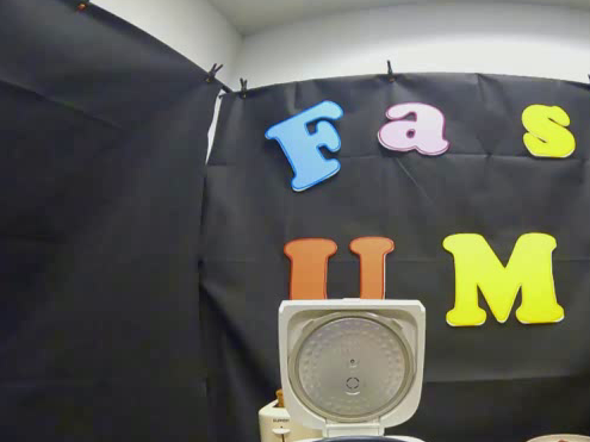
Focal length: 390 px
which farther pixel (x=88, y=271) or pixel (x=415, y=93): pixel (x=415, y=93)
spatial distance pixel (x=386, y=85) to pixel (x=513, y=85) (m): 0.421
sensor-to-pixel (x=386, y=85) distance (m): 1.209
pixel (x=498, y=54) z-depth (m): 1.186
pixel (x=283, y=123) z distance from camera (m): 1.254
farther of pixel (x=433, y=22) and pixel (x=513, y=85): pixel (x=433, y=22)
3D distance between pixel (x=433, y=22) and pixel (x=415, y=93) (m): 0.597
